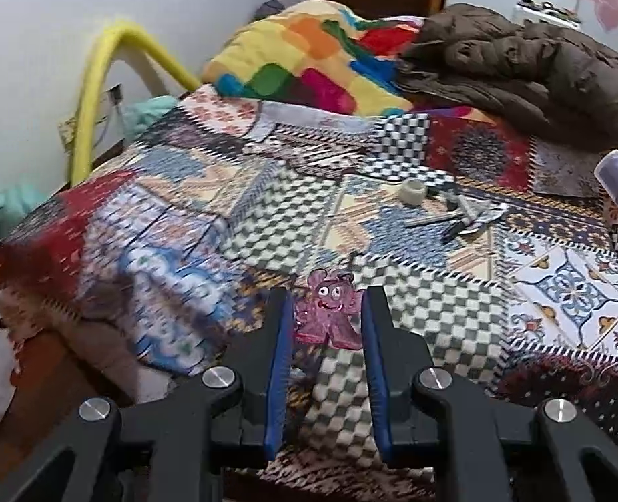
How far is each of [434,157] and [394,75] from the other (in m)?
0.272

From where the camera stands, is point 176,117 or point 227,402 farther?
point 176,117

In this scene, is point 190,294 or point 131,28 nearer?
point 190,294

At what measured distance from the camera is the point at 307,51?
0.849 meters

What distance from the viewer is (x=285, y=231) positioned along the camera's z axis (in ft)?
1.756

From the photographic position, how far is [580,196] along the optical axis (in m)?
0.643

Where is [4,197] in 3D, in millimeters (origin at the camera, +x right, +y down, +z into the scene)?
(-689, -94, 732)

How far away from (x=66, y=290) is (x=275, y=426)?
475 mm

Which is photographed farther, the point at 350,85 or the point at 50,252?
the point at 350,85

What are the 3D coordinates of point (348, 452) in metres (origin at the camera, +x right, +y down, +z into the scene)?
(0.040, 0.226, 0.416)

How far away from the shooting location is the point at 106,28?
1105mm

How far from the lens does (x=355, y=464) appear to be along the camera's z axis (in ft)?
1.382

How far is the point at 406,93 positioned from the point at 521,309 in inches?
22.72

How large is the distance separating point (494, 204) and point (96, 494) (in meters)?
0.634

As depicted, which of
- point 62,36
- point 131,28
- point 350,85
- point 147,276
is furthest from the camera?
point 131,28

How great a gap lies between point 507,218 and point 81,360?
0.776 metres

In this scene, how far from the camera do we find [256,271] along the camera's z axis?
48.1 centimetres

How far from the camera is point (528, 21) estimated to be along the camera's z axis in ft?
5.012

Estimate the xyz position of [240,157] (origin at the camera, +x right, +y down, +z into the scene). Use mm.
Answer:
(-113, -152, 655)

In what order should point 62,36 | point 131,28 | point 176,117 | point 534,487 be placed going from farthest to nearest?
1. point 131,28
2. point 62,36
3. point 176,117
4. point 534,487

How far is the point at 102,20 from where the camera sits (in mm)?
1074

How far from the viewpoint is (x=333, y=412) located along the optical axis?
1.354ft

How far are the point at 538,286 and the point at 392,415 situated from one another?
1.589 ft
